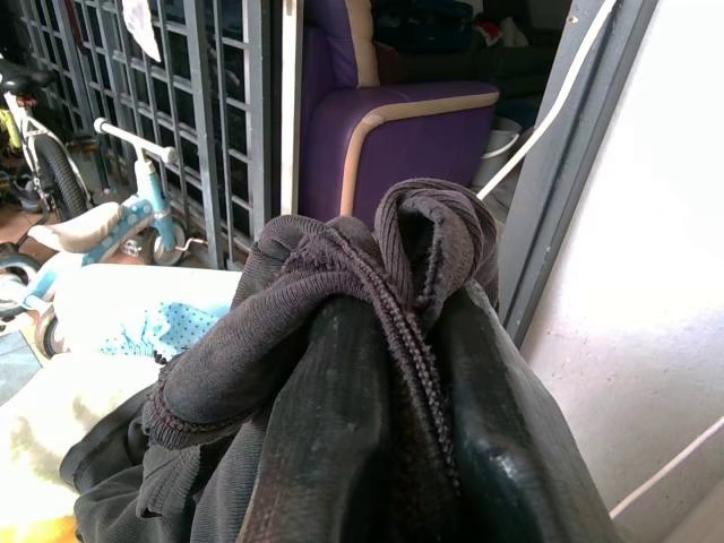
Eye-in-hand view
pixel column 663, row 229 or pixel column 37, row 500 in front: Pixel column 37, row 500
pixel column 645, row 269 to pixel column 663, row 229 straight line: 65 mm
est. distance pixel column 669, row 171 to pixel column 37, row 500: 713 mm
